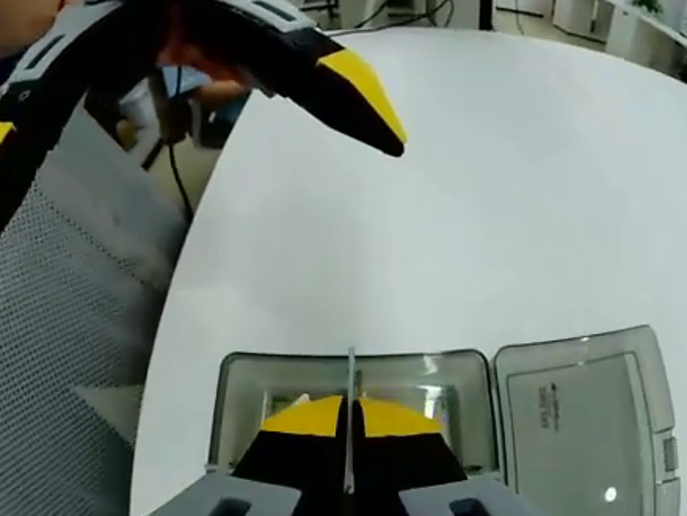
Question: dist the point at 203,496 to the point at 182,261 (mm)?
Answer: Approx. 212 millimetres.

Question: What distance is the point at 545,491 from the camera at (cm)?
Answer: Approx. 10.0 centimetres.

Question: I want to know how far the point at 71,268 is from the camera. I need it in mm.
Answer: Approx. 174 millimetres.

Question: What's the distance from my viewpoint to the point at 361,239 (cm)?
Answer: Approx. 22.7 centimetres.

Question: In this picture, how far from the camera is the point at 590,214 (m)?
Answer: Approx. 0.218 metres.

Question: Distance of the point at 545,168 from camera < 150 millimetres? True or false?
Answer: False.

